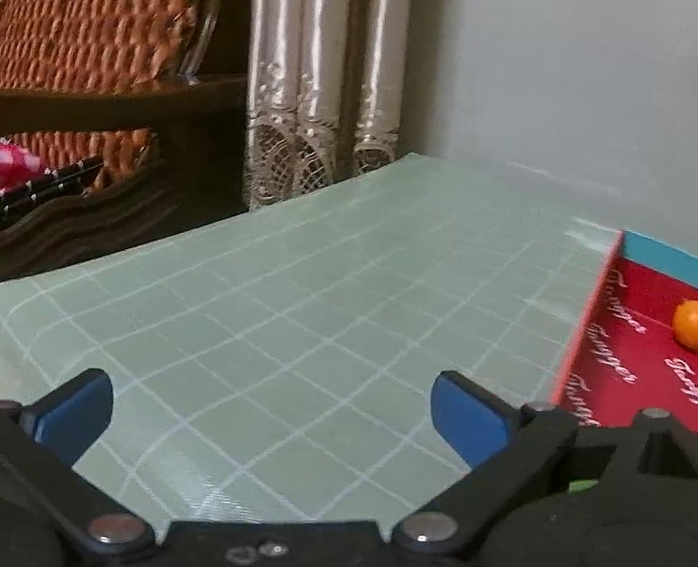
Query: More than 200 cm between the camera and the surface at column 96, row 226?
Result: No.
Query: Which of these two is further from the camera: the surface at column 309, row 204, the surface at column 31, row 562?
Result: surface at column 309, row 204
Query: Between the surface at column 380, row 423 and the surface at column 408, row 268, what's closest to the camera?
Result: surface at column 380, row 423
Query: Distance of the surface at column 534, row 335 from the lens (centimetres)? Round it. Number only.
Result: 32
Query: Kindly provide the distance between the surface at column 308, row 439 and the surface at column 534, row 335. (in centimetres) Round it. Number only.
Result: 16
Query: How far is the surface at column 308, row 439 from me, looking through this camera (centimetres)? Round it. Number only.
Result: 22
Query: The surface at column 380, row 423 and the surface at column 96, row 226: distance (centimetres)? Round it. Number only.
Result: 54
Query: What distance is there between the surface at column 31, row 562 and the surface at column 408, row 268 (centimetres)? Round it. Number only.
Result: 34
